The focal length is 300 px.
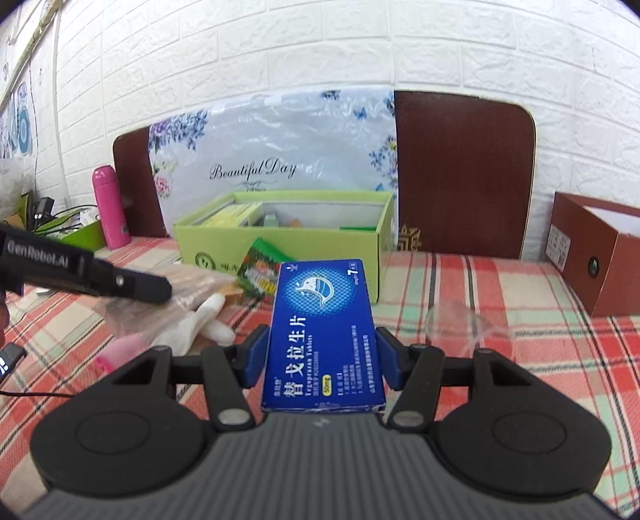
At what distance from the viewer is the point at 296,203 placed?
0.467m

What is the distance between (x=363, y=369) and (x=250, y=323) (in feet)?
0.743

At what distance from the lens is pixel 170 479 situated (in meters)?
0.035

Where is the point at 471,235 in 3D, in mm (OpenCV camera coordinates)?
(227, -39, 411)

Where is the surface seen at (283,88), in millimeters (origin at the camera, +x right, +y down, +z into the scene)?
(-61, -277, 418)

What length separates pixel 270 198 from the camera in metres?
0.479

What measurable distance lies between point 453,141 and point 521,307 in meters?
0.238

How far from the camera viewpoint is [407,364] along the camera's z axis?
0.095 metres

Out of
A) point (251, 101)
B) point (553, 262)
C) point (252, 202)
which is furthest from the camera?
point (252, 202)

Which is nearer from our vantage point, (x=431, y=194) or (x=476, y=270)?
(x=476, y=270)

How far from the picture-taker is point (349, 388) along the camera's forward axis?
10.8 centimetres

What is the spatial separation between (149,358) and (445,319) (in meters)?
0.286

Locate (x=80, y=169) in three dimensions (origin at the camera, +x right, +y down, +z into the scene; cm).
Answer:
(-72.9, -27.9, 64.5)

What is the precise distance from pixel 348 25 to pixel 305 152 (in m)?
0.220

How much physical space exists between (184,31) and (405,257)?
0.588 metres

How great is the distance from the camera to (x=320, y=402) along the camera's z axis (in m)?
0.104

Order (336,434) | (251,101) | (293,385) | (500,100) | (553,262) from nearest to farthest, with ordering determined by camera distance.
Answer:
(336,434) < (293,385) < (500,100) < (553,262) < (251,101)

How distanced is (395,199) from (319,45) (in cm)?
27.0

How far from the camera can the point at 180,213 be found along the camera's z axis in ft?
1.831

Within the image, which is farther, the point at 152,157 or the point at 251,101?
the point at 152,157

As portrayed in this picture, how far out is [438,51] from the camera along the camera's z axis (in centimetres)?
32.7

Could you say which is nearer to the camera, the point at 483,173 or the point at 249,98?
the point at 483,173

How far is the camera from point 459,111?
34.1 cm
